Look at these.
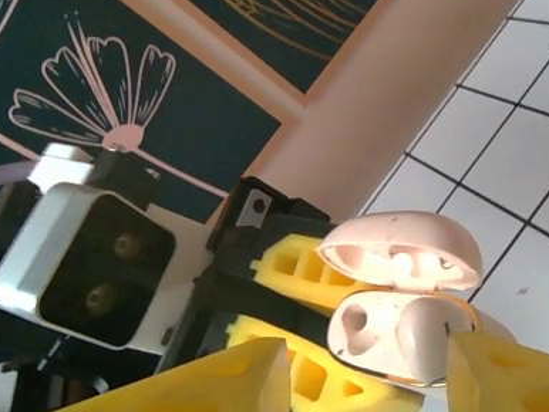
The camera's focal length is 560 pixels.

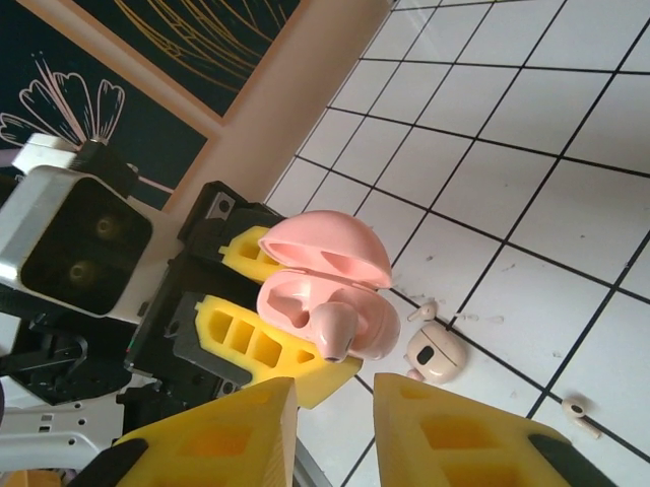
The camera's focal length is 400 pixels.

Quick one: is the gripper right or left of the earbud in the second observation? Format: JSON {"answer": "left"}
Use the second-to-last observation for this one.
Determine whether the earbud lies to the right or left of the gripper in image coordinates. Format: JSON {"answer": "right"}
